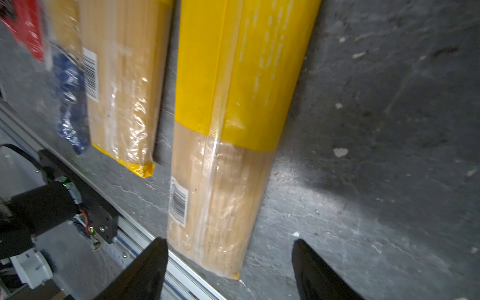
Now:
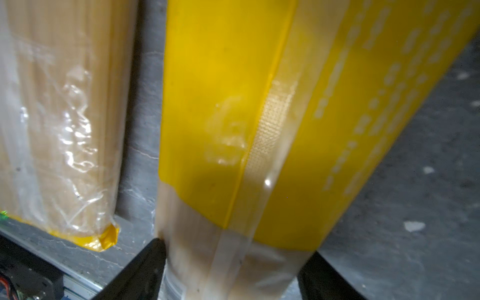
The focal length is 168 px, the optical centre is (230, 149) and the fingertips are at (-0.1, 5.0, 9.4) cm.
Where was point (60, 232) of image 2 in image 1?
[123, 160]
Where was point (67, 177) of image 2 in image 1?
[130, 120]
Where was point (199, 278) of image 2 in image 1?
[196, 179]
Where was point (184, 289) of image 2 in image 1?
[187, 192]
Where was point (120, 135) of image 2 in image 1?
[158, 98]
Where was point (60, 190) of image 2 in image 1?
[126, 129]
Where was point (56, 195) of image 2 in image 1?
[124, 132]
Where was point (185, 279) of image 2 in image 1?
[187, 183]
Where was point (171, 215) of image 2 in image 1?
[178, 139]
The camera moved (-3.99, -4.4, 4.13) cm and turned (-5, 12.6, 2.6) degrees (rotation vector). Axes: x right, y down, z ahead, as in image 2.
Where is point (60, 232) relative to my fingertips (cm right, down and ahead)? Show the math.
Same point in image 1: (123, 160)
Lens distortion: small
Without the rotation = (123, 160) rotated by (5, -12.6, -2.6) degrees = (62, 153)
Shift in y = 153 - 232 = -79 px
Pixels from centre = 153 - 149 = 4 px
Depth = (focal length · move down - pixels from centre · move ahead) / shift = (168 · (-4.4) - 4 · 4.13) / (-79) = (-739.2 - 16.52) / (-79) = -755.72 / (-79) = 9.6 cm
Right of the camera ≈ -9.6 cm
Down from the camera ≈ 4.4 cm
Offset = (right, down, depth) - fingertips = (-9.6, 4.4, 9.6) - (-0.1, 5.0, 9.4) = (-9.5, -0.6, 0.2) cm
Would the fingertips close on that exact spot? no
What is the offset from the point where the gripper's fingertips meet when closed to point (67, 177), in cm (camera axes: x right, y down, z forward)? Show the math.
Same point in image 1: (130, 120)
Lens distortion: small
Without the rotation = (130, 120) rotated by (5, -12.6, -2.6) degrees = (66, 104)
Shift in y = 104 - 177 = -73 px
Pixels from centre = 104 - 149 = -45 px
Depth = (focal length · move down - pixels from centre · move ahead) / shift = (168 · (-4.4) - (-45) · 4.13) / (-73) = (-739.2 - (-185.85)) / (-73) = -553.35 / (-73) = 7.6 cm
Right of the camera = (x - centre x) · depth / focal length = (67 - 230) · 7.6 / 168 = -7.4 cm
Down from the camera = (y - centre y) · depth / focal length = (177 - 149) · 7.6 / 168 = 1.3 cm
Offset = (right, down, depth) - fingertips = (-7.4, 1.3, 7.6) - (-0.1, 5.0, 9.4) = (-7.3, -3.7, -1.8) cm
Would the fingertips close on that exact spot? no
